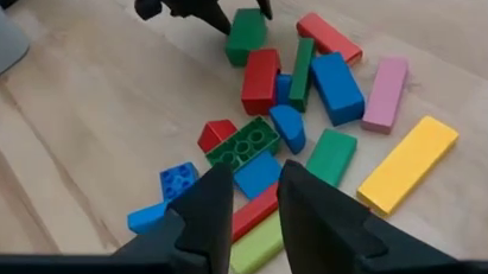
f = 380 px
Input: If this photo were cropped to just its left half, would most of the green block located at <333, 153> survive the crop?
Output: No
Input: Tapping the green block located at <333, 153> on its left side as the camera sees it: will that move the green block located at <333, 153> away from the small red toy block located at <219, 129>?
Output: Yes
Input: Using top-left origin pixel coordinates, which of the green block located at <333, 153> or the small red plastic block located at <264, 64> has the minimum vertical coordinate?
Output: The small red plastic block
